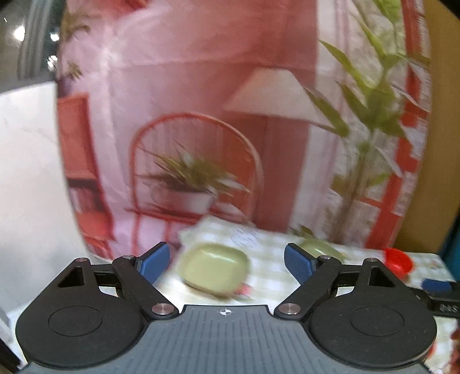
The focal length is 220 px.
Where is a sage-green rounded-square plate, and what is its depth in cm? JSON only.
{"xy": [216, 269], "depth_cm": 49.8}
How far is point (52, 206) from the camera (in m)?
0.71
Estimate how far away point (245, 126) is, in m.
0.54
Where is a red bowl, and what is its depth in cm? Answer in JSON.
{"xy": [398, 261], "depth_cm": 48.3}
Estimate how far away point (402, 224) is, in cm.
56.5
